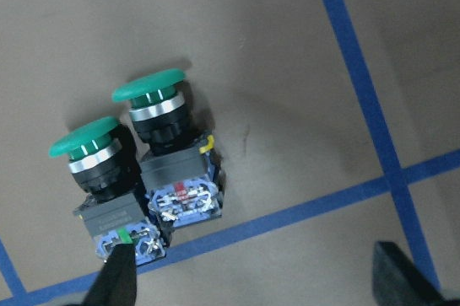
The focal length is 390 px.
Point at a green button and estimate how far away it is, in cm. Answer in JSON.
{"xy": [91, 137], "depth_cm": 19.3}
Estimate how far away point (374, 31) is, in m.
0.21
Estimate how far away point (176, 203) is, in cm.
19.9
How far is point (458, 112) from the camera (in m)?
0.21
